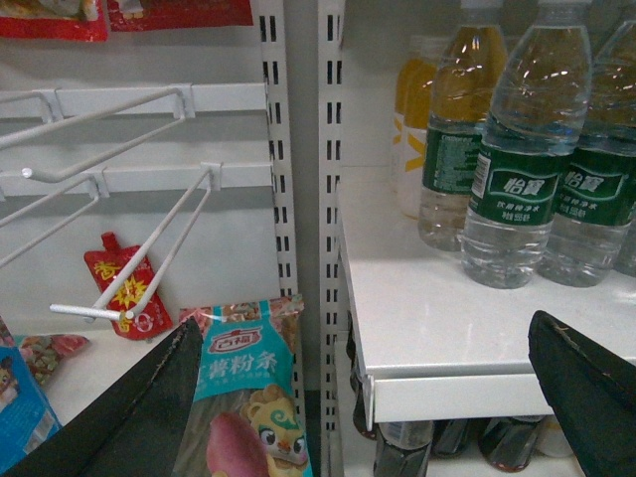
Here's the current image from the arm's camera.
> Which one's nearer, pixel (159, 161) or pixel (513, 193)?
pixel (513, 193)
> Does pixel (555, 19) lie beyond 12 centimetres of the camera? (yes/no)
yes
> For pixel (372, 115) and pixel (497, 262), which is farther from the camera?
pixel (372, 115)
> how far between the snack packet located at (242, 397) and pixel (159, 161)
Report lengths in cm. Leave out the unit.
31.6
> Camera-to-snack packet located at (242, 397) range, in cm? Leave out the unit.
47.7
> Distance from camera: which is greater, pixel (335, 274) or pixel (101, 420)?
pixel (335, 274)
